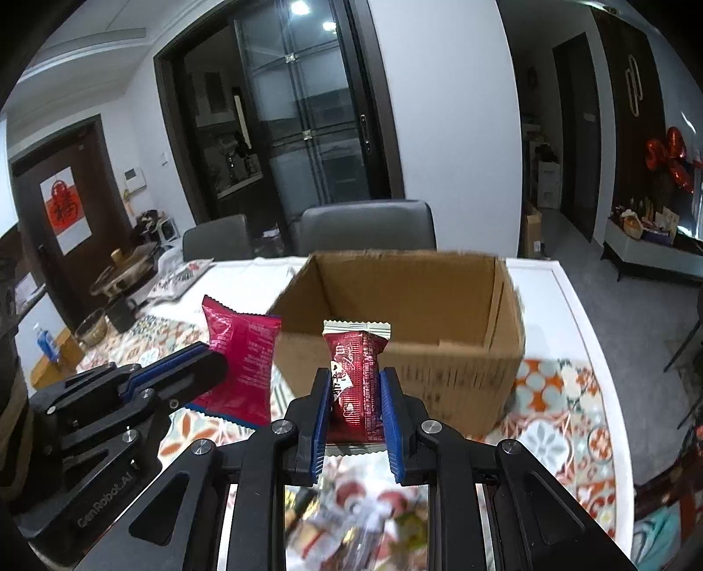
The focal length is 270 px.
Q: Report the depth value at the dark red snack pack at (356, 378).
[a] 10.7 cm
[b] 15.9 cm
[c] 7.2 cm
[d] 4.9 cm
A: [a]
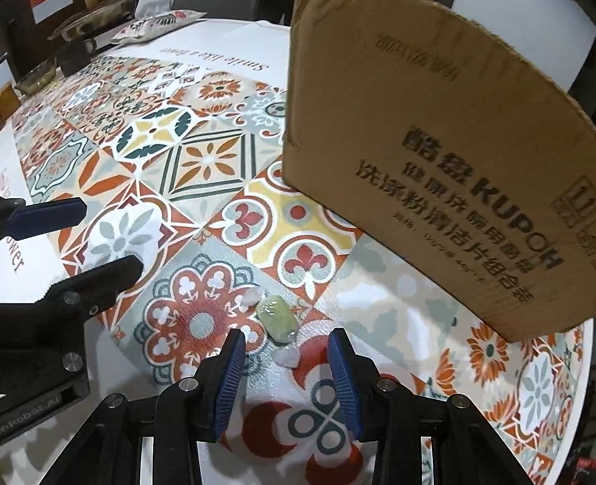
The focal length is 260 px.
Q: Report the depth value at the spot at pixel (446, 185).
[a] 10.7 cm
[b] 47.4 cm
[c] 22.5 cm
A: [a]
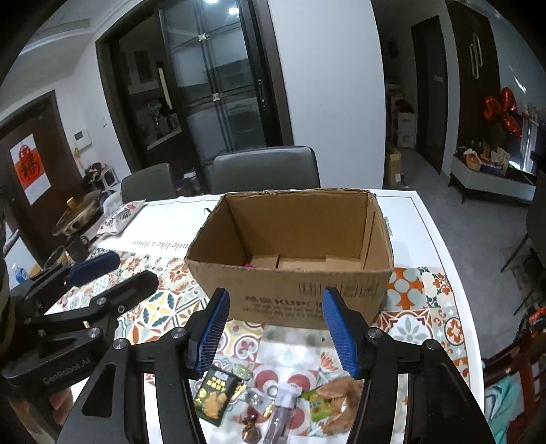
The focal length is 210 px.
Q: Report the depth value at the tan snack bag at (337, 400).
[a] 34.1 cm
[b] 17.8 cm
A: [b]
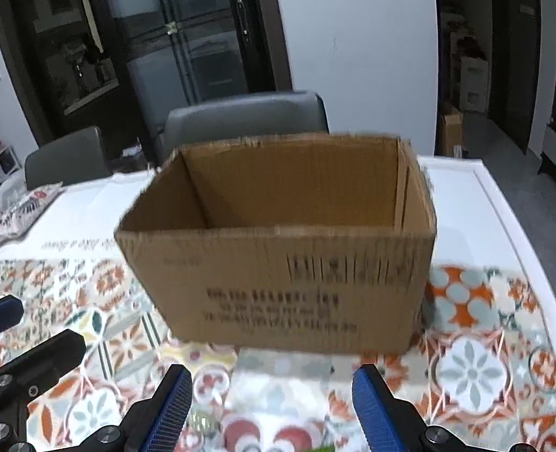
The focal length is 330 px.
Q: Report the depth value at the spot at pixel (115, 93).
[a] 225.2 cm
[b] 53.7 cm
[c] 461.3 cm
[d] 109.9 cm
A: [a]
